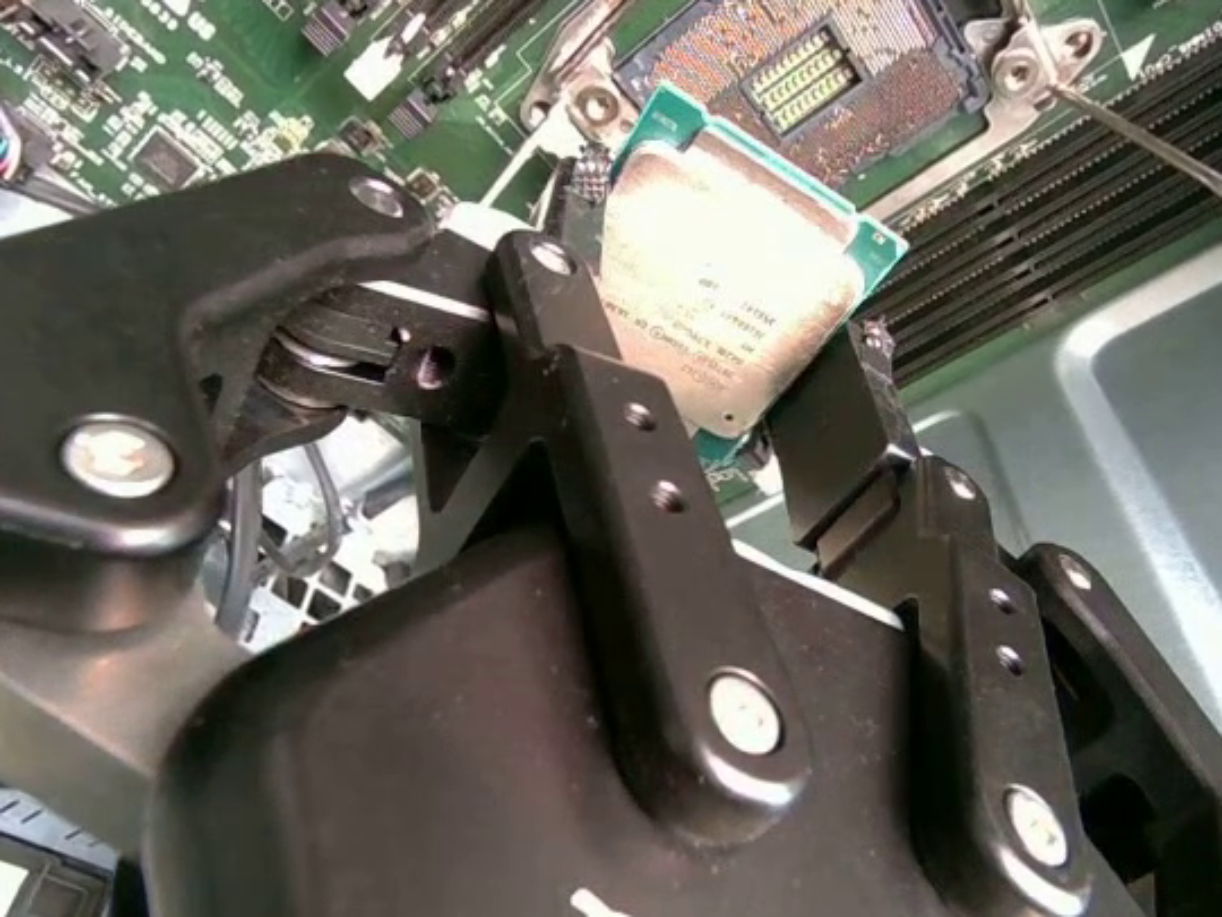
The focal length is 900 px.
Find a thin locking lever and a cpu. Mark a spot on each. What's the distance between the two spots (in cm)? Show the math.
Thin locking lever: at (1173, 155), depth: about 15.0 cm
Cpu: at (736, 277), depth: about 14.4 cm
Offset in the image plane: about 7.8 cm
Depth offset = 15.0 - 14.4 = 0.6 cm
Total distance = sqrt(offset in the image plane^2 + depth offset^2) = sqrt(7.8^2 + 0.6^2) = 7.8 cm
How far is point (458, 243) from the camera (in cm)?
12.4
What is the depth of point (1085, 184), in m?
0.197
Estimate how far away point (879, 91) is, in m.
0.181
